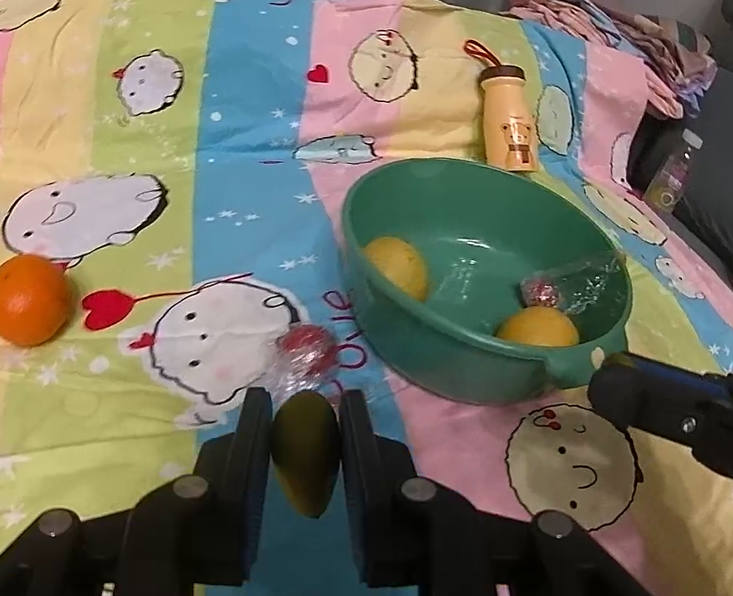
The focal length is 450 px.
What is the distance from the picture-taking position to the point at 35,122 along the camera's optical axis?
374 millimetres

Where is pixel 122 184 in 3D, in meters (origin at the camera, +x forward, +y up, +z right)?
(0.390, 0.115, -0.243)

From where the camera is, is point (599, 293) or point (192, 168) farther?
point (192, 168)

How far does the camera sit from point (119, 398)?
0.23 meters

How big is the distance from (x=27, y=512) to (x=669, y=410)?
280mm

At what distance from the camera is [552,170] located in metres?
0.62

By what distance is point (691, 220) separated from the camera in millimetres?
660

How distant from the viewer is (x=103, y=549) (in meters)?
0.06

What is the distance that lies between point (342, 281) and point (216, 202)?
153mm

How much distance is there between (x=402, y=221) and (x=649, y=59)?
634 millimetres

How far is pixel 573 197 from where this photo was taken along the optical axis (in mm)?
564

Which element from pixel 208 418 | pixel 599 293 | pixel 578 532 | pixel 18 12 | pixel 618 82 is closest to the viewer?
pixel 578 532

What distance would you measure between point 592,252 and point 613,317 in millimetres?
74

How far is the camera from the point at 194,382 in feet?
0.81

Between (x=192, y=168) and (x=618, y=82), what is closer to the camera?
(x=192, y=168)

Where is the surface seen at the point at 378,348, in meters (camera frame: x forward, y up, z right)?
(0.280, -0.032, 0.008)

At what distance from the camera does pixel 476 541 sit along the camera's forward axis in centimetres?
6.7
